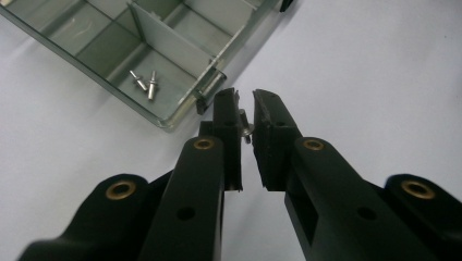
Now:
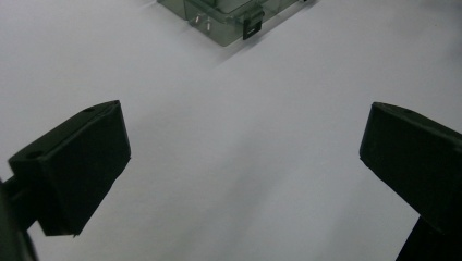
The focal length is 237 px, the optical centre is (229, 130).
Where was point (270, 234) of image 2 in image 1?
out of view
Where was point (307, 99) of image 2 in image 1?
hidden
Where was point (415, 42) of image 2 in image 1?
[422, 74]
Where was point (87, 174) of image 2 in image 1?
on the gripper
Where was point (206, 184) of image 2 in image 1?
out of view
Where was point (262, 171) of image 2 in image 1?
out of view
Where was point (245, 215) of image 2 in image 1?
out of view
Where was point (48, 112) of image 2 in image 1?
out of view
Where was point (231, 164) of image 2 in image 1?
out of view
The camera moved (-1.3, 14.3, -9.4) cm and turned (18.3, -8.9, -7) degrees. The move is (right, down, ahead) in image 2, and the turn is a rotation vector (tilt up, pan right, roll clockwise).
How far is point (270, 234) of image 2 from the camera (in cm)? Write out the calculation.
Match in image 1: out of view, so can't triangulate
Depth by eye ≈ 16.1 cm
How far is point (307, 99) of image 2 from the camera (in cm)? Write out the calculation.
Match in image 1: hidden, so can't triangulate
Depth by eye ≈ 22.5 cm
